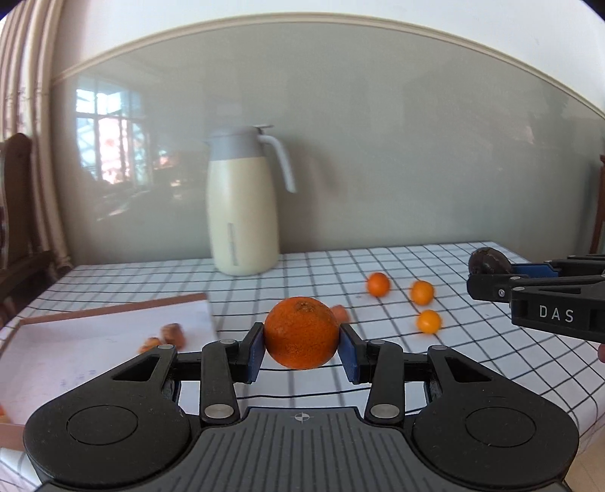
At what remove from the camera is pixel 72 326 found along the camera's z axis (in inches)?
12.08

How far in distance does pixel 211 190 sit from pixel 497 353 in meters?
0.523

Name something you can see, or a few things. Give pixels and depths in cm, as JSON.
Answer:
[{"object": "checked table", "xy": [500, 348], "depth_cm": 29.0}, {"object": "orange", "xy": [301, 332], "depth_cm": 12.8}]

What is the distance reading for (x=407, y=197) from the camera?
646mm

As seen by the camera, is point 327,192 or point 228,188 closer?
point 228,188

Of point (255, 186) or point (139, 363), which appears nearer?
point (139, 363)

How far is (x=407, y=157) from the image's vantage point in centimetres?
61.3

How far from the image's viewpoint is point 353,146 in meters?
0.598

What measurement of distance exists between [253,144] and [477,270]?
1.378ft

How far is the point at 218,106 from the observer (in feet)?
1.791

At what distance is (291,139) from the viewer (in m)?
0.585

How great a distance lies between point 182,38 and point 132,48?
0.141 metres

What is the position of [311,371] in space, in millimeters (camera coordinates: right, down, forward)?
(10, 121, 295)

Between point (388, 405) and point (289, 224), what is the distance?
1.975ft

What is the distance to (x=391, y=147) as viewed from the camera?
0.602 metres

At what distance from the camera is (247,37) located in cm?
48.9

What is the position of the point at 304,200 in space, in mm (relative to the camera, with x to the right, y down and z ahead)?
(4, -138, 633)

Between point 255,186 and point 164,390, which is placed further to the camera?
point 255,186
